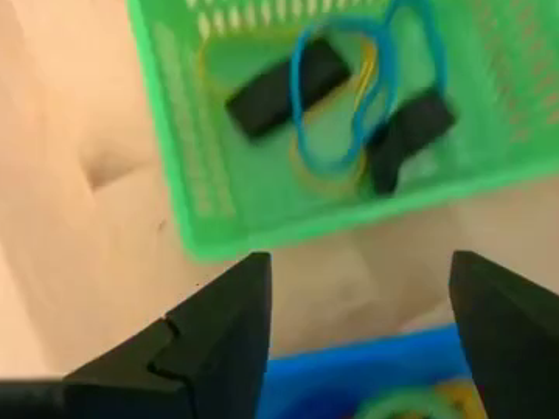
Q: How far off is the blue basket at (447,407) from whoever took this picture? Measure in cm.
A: approximately 19.1 cm
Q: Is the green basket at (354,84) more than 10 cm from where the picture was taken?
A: yes
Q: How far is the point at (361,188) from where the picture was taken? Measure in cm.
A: approximately 22.5 cm
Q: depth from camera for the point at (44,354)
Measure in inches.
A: approximately 9.1 in
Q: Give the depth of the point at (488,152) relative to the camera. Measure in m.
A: approximately 0.224 m
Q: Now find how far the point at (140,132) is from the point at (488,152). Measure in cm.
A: approximately 16.0 cm
